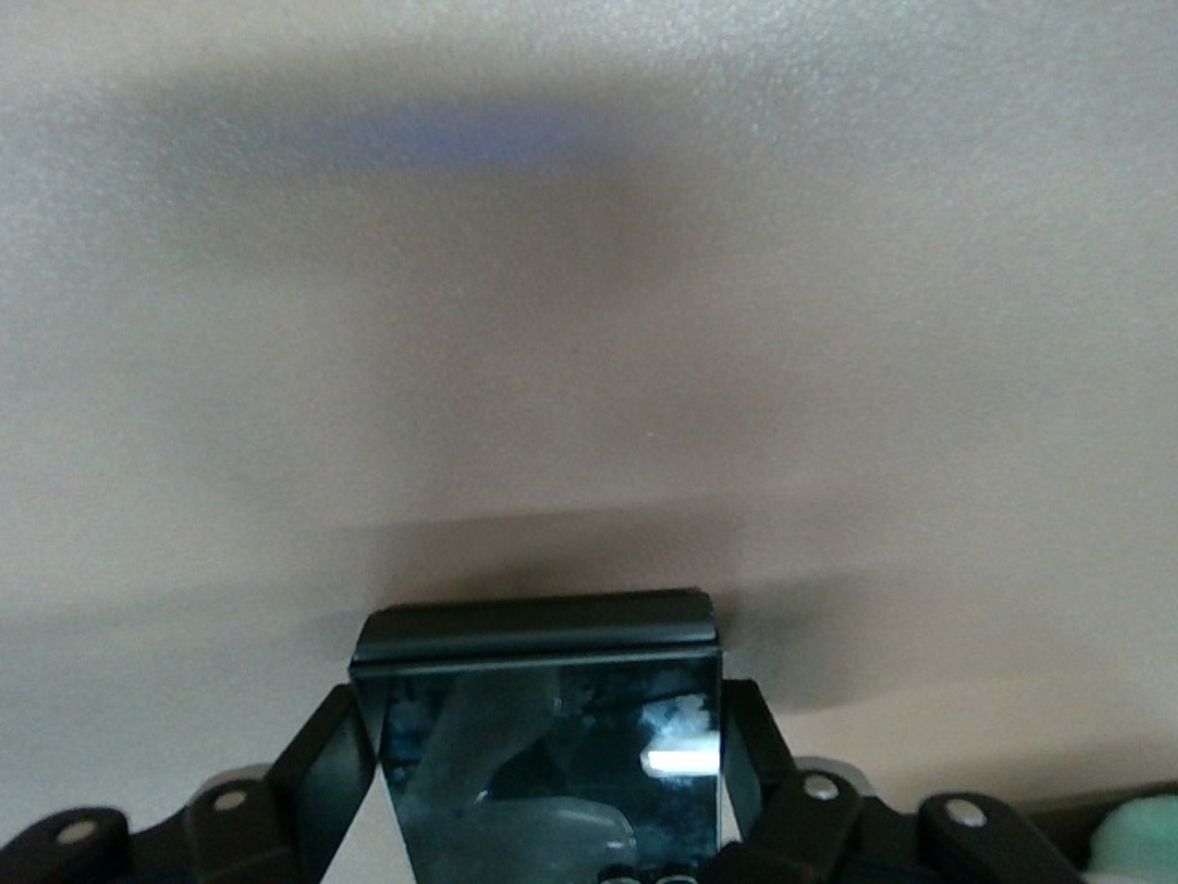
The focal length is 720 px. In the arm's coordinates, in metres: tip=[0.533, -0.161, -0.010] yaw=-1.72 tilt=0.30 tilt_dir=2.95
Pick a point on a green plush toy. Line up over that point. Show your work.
Green plush toy: pixel (1134, 842)
Going straight down, the gripper lands at: (546, 704)
Error right in the image ≈ 0.135 m
Error up in the image ≈ -0.030 m
Image right, in the arm's axes = (cos(yaw), sin(yaw)) = (cos(-1.72), sin(-1.72)) = (-0.149, -0.989)
Image up, in the arm's axes = (-sin(yaw), cos(yaw)) = (0.989, -0.149)
Move = error right × image right + error up × image up = 0.135 × (-0.149, -0.989) + (-0.030) × (0.989, -0.149) = (-0.050, -0.129) m
Target = tip + move = (0.533, -0.161) + (-0.050, -0.129) = (0.483, -0.290) m
Length of the move = √((-0.050)² + (-0.129)²) = 0.138 m
Lined up to begin with (within 0.02 m)? 0.138 ≥ 0.02, so no
